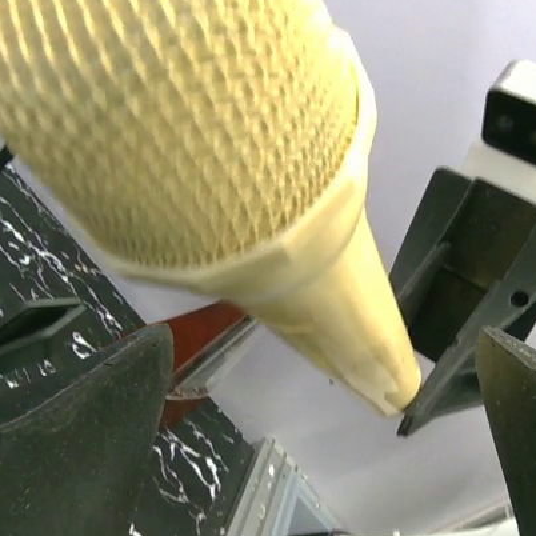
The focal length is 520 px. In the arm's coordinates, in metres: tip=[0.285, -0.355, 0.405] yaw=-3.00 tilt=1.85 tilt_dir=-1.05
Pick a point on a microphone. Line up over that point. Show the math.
Microphone: at (184, 92)
Spot straight below the gripper: (323, 340)
Gap right in the picture ~ -0.064 m
Gap up in the picture ~ -0.074 m, after correcting for the viewing angle (in raw pixels, the point is above the landing spot)
Picture right, in the arm's axes = (cos(yaw), sin(yaw)) = (cos(-3.00), sin(-3.00)) = (-0.990, -0.141)
Picture up, in the arm's axes = (-sin(yaw), cos(yaw)) = (0.141, -0.990)
Move = gap right * picture right + gap up * picture up = -0.064 * (-0.990, -0.141) + (-0.074) * (0.141, -0.990) = (0.053, 0.082) m
Target = tip + move = (0.285, -0.355) + (0.053, 0.082) = (0.338, -0.273) m
Length of the move = sqrt(0.053**2 + 0.082**2) = 0.098 m
Already lined up (within 0.02 m)? 0.098 >= 0.02, so no
